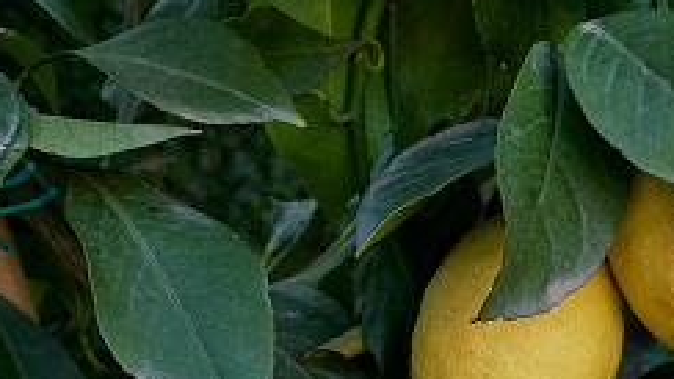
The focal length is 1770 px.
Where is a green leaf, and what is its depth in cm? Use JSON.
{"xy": [551, 192], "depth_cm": 49.0}
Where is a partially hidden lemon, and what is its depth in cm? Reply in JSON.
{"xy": [506, 377], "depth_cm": 52.3}
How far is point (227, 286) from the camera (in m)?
0.518
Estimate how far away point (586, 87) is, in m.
0.493
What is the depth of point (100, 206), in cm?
53.0
